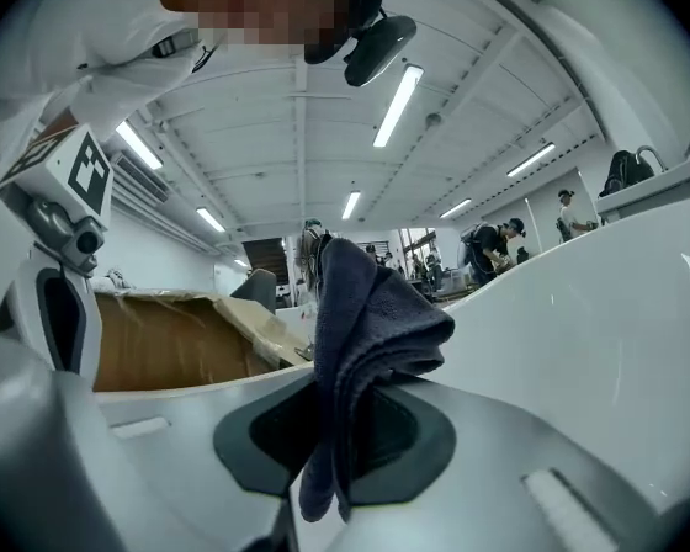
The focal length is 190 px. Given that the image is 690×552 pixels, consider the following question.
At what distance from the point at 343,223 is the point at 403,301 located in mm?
5050

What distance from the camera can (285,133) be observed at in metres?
2.162

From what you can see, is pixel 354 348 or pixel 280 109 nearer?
pixel 354 348

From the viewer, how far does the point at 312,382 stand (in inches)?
3.22

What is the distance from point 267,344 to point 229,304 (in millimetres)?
84

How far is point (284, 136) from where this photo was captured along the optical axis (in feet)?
7.197

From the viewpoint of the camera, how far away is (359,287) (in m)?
0.092

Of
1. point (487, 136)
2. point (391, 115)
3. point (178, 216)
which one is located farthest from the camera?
point (178, 216)

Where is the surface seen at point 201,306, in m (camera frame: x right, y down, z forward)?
(-0.205, 0.043, 0.224)

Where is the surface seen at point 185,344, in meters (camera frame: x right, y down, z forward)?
(-0.223, 0.096, 0.202)

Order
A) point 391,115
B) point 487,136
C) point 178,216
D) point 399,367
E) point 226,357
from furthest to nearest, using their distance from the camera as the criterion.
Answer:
point 178,216
point 487,136
point 391,115
point 226,357
point 399,367

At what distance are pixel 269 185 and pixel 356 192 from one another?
1733 mm

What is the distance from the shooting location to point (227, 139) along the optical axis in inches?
77.85

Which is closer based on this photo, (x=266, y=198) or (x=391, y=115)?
(x=391, y=115)

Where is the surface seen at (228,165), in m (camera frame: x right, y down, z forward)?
(-1.895, -1.809, 2.465)

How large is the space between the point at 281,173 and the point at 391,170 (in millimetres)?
2118

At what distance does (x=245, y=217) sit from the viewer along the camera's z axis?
420.4 cm

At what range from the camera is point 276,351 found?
223mm

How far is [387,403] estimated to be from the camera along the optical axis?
0.218 ft

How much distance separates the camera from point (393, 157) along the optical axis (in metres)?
2.987

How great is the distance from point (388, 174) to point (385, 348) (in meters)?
4.112

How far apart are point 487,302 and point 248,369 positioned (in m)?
0.418

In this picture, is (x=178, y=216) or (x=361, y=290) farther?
(x=178, y=216)
